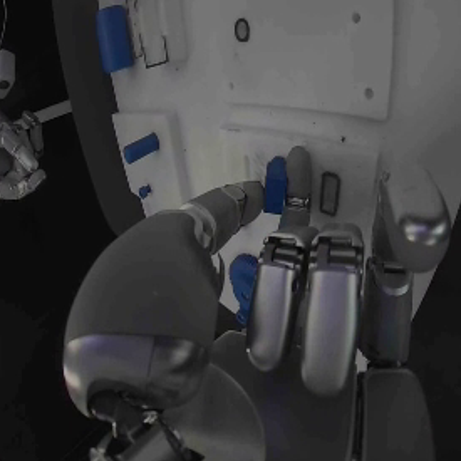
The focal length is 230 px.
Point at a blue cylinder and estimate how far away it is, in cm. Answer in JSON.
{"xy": [111, 22], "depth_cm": 19.3}
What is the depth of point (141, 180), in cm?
30.4
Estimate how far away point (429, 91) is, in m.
0.08
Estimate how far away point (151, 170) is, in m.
0.27
